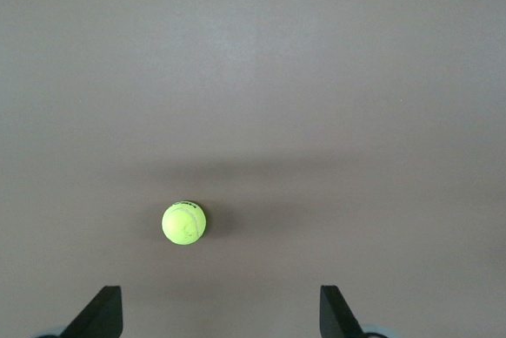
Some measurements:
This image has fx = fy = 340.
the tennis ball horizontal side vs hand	Left.
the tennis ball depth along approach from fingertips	31.4 centimetres.
